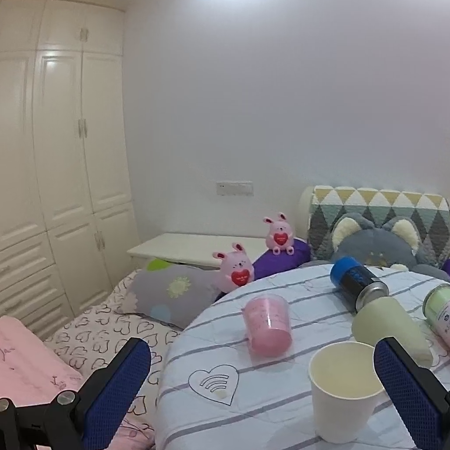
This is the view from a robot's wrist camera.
(1) In top-left-origin pixel coordinates, would checking whether the y of the pink cup located at <265, 314> is below the y of the white paper cup located at <348, 387> numerically return true?
Solution: yes
(2) Poking the white paper cup located at <348, 387> so it drifts away from the pink cup located at <265, 314>: left or right side, as the camera sees it?
Solution: left
(3) Which side of centre would the white paper cup located at <348, 387> appear on in a copy of this photo wrongly mirrored left-to-right twice, left or right?
Solution: right
(4) Sweeping upward from the bottom border of the picture, would the pink cup located at <265, 314> be reached before the white paper cup located at <348, 387>?
Solution: no
